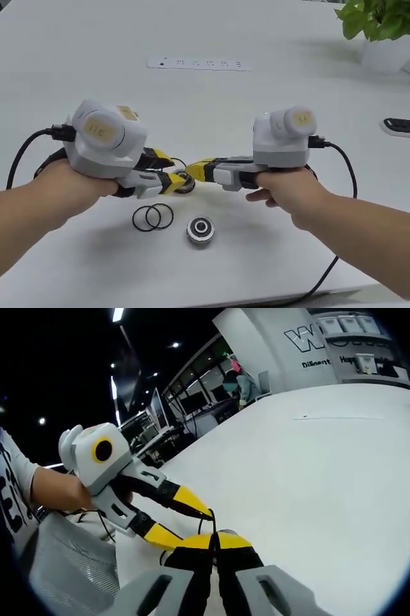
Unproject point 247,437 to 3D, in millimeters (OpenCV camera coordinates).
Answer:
(125, -73, 399)

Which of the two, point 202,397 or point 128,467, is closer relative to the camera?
point 128,467

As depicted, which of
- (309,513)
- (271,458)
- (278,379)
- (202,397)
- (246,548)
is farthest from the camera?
(202,397)

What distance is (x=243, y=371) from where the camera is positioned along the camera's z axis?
191.9 centimetres

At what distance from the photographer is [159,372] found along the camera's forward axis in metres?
3.40

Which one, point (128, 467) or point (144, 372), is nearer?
point (128, 467)

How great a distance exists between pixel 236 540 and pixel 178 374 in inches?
186.13

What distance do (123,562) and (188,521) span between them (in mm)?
167

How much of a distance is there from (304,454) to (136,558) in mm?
351

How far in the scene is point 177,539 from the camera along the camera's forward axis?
0.12 m

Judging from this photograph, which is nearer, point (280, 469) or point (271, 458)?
point (280, 469)

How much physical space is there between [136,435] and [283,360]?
143.18 inches

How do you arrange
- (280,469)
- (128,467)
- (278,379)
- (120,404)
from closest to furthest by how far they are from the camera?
(128,467)
(280,469)
(278,379)
(120,404)

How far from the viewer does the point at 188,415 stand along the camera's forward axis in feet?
8.35

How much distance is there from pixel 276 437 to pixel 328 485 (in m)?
0.20

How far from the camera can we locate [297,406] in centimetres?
42.4

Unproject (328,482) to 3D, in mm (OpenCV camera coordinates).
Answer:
(160, 25, 129)

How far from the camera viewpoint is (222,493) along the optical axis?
0.775 ft

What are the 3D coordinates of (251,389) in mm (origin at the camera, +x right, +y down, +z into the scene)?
(647, -1044, 1728)

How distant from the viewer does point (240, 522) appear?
16.5 cm

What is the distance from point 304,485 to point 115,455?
0.24m

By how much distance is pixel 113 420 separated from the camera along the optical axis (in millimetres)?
3742

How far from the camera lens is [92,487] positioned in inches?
4.43
